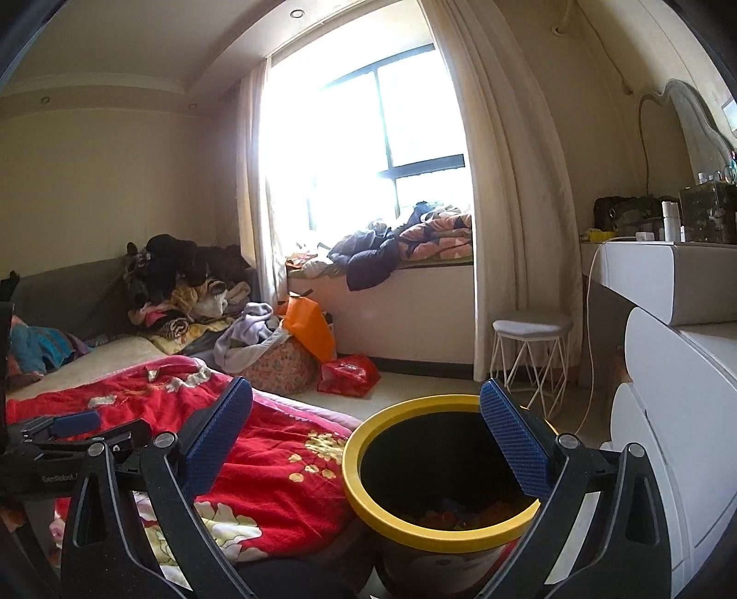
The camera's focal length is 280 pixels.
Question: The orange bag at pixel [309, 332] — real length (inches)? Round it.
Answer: approx. 16 inches

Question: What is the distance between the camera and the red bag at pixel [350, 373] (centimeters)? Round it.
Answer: approx. 154 centimeters

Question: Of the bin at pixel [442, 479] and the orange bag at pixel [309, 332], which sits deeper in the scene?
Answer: the orange bag

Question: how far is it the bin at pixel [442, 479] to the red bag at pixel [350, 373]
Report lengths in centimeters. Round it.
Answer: approx. 118 centimeters

